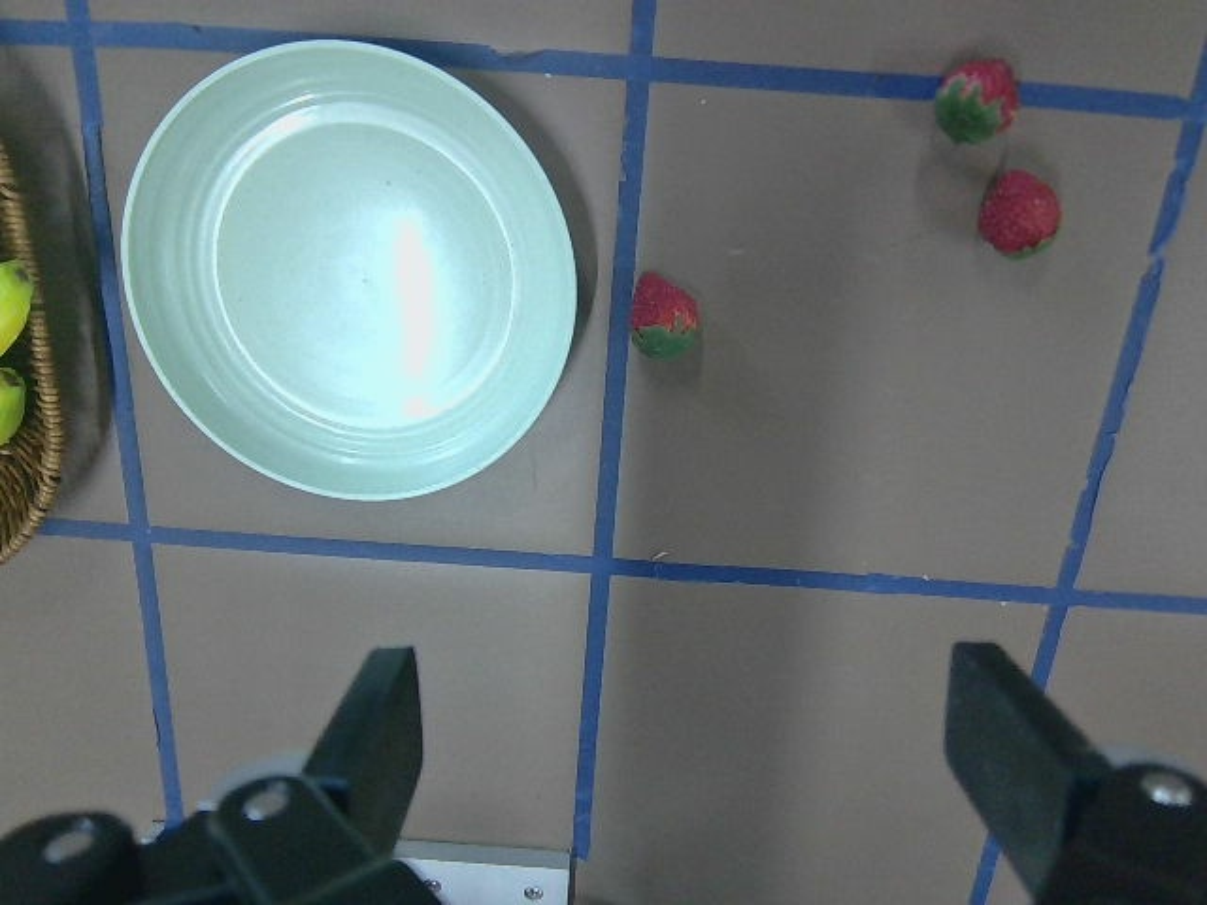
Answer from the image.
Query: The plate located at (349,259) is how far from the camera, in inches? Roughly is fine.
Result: That's 16 inches.
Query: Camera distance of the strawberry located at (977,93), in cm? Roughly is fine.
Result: 35 centimeters, roughly.
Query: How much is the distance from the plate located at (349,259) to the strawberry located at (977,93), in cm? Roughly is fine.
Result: Close to 27 centimeters.
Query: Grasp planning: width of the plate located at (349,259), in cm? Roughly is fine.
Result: About 19 centimeters, judging by the image.
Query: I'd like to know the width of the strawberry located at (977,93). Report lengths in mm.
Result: Something like 30 millimeters.
